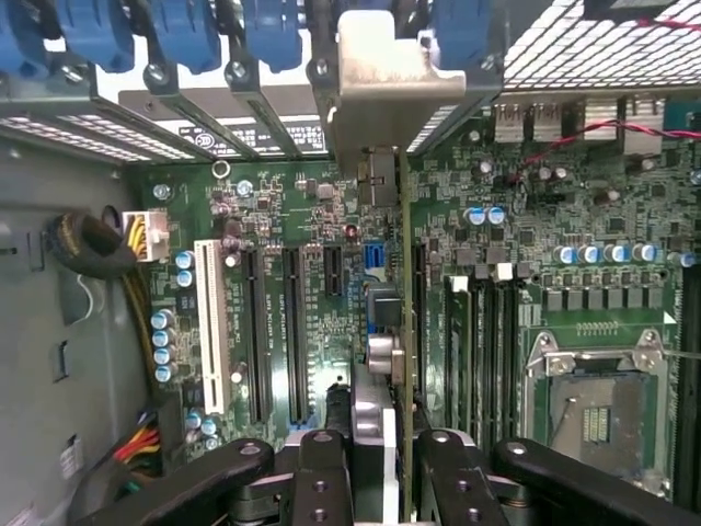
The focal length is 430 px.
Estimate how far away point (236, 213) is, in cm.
21.6
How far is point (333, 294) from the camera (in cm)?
21.3
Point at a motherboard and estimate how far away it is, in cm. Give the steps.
Pixel: (549, 262)
Edges: (150, 277), (679, 319)
Span in the image = √((679 − 150)² + (319 − 277)²) = 531 px
True span ≈ 27.5 cm
Depth = focal length × true span ÷ span in the image = 430 × 27.5 ÷ 531 = 22.3 cm
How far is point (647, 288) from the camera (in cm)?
21.6
